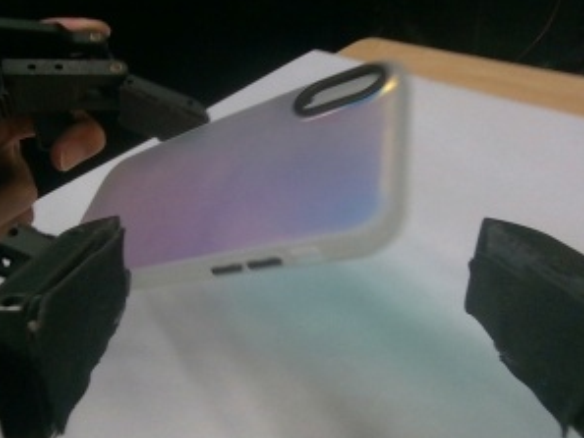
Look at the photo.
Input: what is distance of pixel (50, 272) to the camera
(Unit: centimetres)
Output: 6.6
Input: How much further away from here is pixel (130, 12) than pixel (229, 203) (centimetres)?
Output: 77.4
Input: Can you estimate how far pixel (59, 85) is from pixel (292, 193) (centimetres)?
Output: 11.3
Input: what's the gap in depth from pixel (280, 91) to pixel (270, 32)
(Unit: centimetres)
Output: 69.6
